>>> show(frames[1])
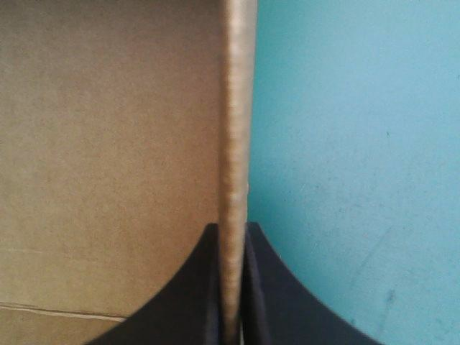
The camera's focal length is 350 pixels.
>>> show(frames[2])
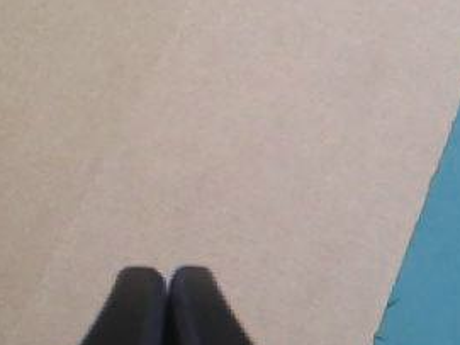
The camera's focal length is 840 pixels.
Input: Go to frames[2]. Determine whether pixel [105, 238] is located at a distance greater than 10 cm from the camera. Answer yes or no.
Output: yes
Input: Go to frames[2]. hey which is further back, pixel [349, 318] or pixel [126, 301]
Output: pixel [349, 318]
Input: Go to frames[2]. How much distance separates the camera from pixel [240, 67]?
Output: about 29.0 cm
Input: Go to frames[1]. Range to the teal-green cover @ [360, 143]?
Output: about 34.9 cm
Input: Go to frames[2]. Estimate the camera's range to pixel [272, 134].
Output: about 28.4 cm
